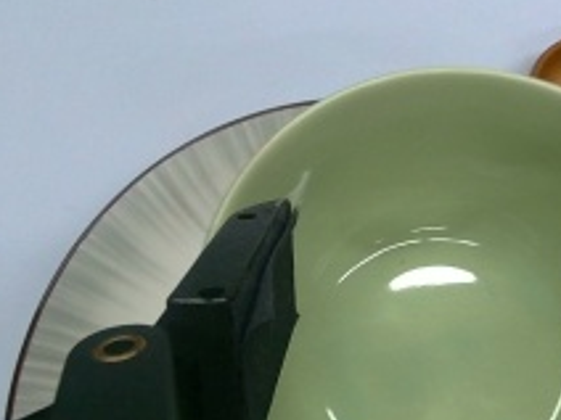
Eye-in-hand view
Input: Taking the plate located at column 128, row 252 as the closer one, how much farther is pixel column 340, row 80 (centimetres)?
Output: 4.8
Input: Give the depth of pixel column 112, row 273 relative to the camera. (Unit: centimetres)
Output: 18.2
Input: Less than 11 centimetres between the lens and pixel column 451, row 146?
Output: No
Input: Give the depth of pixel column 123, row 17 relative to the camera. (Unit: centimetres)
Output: 25.8
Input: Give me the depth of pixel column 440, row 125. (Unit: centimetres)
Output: 15.0
